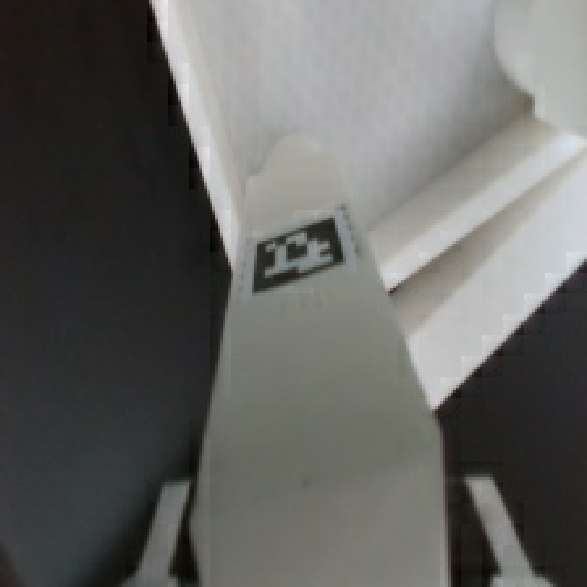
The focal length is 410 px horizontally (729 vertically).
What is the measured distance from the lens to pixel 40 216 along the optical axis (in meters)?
0.177

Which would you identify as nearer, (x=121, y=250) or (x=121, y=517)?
(x=121, y=250)

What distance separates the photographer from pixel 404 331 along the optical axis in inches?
6.29

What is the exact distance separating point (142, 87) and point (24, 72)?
0.155 feet

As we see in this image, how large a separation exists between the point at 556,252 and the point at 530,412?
62 millimetres

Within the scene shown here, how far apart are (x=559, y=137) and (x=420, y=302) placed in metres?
0.058

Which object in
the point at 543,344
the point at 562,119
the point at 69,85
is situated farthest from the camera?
the point at 543,344

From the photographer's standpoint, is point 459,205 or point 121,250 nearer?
point 459,205

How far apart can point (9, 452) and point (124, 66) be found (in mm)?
118

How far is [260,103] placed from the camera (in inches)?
6.62

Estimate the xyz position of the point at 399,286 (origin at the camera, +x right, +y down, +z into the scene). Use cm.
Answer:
(4.2, 0.0, 17.1)

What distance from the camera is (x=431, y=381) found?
0.523 ft

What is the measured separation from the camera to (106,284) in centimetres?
18.2

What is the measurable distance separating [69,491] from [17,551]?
1.40 inches

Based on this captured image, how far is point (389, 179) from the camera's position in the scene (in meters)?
0.174

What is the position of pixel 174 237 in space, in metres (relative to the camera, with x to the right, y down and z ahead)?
(-0.053, -0.013, 0.179)

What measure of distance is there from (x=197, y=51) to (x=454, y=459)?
0.506 feet

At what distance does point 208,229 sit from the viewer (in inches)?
7.02

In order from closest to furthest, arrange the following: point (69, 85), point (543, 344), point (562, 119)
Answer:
1. point (562, 119)
2. point (69, 85)
3. point (543, 344)

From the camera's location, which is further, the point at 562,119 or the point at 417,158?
the point at 417,158

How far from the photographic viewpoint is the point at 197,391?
0.191 m

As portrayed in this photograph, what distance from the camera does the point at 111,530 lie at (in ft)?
0.664

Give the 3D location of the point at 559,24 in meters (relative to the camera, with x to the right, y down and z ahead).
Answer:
(0.088, -0.050, 0.139)
